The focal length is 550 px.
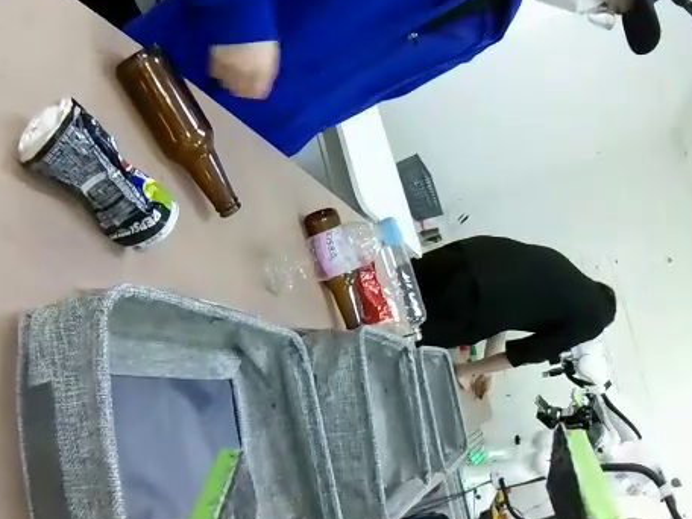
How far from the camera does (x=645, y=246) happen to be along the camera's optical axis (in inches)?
122.92

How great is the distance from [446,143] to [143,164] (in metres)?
2.683

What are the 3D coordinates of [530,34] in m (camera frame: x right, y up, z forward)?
(0.861, 1.049, 2.316)

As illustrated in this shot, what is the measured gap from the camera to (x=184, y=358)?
0.440 meters

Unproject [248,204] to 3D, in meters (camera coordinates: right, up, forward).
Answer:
(-0.122, 0.071, 0.684)

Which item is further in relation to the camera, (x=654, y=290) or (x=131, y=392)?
(x=654, y=290)

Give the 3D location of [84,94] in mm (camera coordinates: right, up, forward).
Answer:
(-228, 150, 435)

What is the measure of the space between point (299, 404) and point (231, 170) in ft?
1.036

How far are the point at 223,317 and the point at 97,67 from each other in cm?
27.9

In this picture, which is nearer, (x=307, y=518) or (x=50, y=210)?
(x=50, y=210)

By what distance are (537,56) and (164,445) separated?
8.517 feet

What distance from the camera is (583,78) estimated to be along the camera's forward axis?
2596mm

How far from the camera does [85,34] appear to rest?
460 mm

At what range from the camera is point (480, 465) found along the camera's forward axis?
2086 millimetres

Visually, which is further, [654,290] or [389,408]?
[654,290]

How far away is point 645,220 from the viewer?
3.151m

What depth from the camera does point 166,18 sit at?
66.2cm

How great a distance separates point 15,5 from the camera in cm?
37.3

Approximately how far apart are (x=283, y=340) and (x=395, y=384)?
0.372m

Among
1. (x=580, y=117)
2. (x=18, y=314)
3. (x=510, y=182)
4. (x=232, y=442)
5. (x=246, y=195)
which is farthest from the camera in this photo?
(x=510, y=182)

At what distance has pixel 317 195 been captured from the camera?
0.963 meters

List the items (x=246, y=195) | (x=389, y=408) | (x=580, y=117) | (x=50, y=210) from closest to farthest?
(x=50, y=210) → (x=246, y=195) → (x=389, y=408) → (x=580, y=117)

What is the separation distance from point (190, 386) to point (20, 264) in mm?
184
